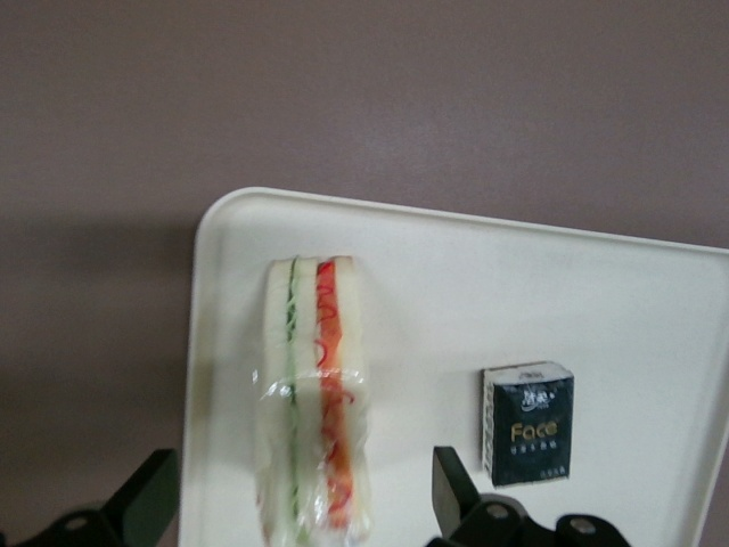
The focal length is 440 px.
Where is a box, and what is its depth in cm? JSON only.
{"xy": [527, 423], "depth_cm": 26.8}
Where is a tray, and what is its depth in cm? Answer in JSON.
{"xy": [456, 285], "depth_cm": 28.3}
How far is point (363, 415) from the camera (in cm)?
21.7
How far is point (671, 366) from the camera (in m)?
0.318
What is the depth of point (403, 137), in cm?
26.3
